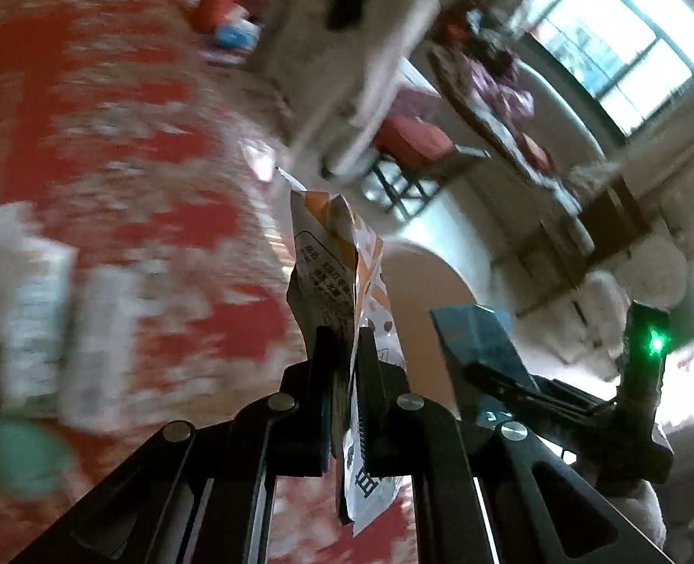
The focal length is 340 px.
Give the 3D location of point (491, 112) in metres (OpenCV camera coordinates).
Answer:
(1.078, -1.232, 2.088)

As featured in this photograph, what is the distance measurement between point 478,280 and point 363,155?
3.036 feet

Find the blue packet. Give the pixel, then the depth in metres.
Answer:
(478, 332), 0.253 metres

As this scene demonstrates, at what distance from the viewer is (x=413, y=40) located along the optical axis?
55.3 cm

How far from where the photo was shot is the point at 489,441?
7.2cm

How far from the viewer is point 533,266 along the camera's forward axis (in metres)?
2.029

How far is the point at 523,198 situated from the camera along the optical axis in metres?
1.926

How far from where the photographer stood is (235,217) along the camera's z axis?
30.1 centimetres

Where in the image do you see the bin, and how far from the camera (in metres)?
(429, 294), 0.534 metres

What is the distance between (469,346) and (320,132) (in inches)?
28.38

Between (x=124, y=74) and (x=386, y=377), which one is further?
(x=124, y=74)

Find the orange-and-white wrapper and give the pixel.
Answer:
(342, 278)

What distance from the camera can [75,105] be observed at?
9.84 inches

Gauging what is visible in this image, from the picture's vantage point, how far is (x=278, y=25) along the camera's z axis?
0.793m

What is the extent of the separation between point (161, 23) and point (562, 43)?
3.558 meters

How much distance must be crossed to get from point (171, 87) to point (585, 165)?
2.794m

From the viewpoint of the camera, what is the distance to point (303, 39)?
731 millimetres

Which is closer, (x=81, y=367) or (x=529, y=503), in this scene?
(x=529, y=503)

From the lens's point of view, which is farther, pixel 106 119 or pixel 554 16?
pixel 554 16

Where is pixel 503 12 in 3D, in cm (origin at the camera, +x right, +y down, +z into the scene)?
(149.5, -247.4, 212.8)
